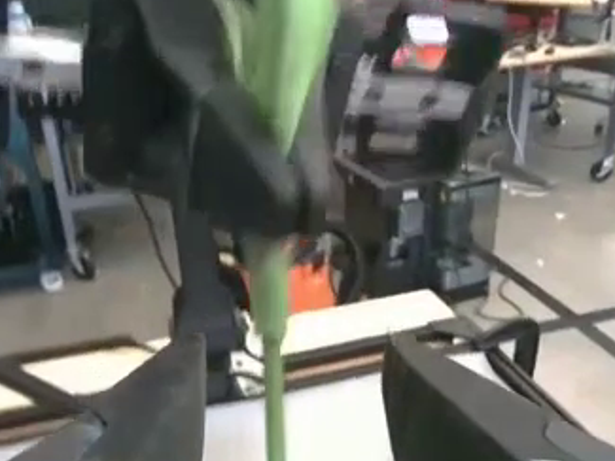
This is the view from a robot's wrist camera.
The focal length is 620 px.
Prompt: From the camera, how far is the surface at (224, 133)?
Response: Roughly 0.122 meters from the viewpoint.

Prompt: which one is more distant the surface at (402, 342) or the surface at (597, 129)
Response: My answer is the surface at (597, 129).

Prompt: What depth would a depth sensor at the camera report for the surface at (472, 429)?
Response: Its depth is about 0.074 meters.

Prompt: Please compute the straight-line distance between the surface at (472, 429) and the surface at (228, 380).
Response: Somewhere around 0.693 meters.

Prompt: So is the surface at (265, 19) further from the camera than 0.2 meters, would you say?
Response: no

